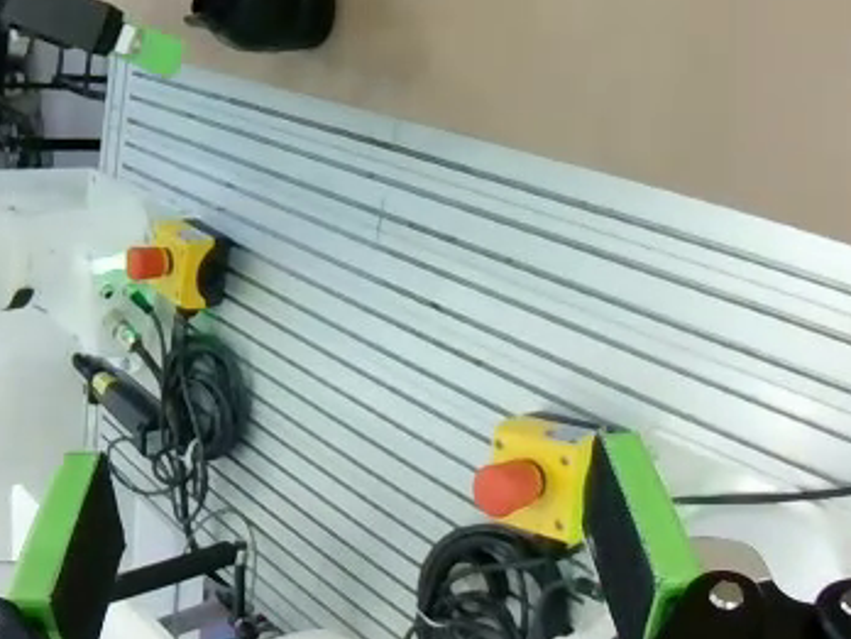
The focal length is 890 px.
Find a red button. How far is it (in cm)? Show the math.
Position in the image: (509, 485)
Edges: (475, 489), (541, 489)
Size in the image = 541 - 475 = 66 px
Real size ≈ 4.6 cm
Depth = focal length × real size / size in the image = 890 × 4.6 / 66 = 62.0 cm
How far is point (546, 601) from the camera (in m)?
0.645
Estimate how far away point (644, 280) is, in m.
0.605
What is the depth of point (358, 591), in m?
0.841
